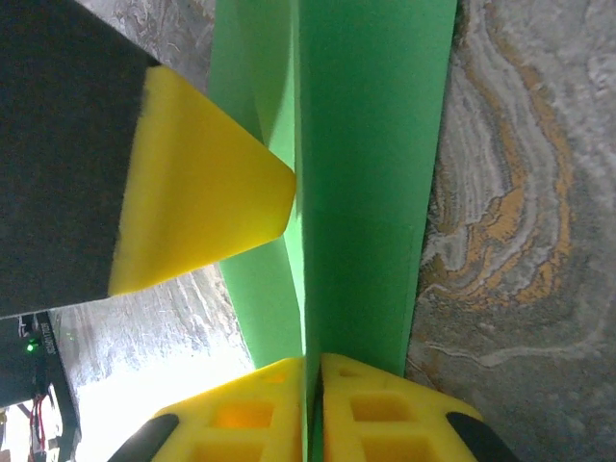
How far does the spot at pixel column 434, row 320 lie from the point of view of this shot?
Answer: 7.9 centimetres
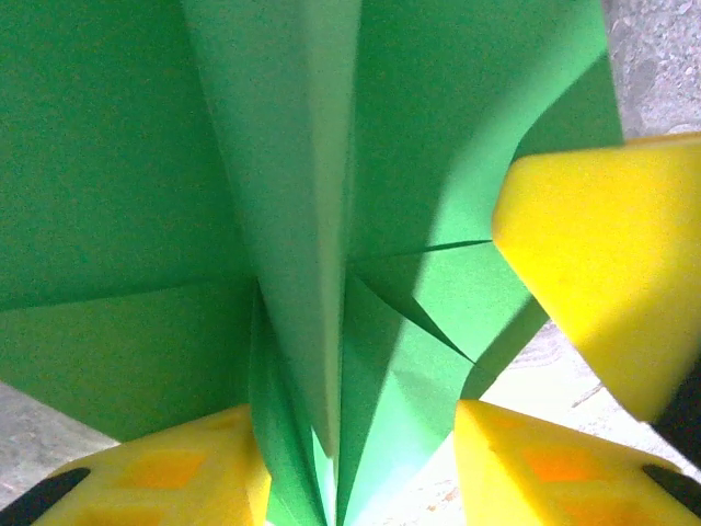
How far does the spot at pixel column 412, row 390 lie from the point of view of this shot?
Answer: 9.4 centimetres
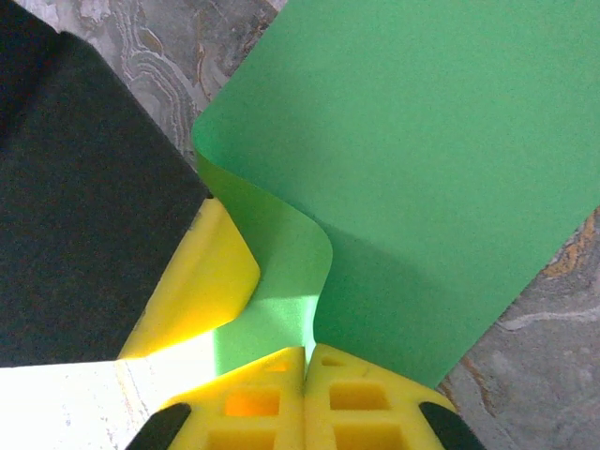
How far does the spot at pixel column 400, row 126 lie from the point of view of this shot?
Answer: 9.5 centimetres
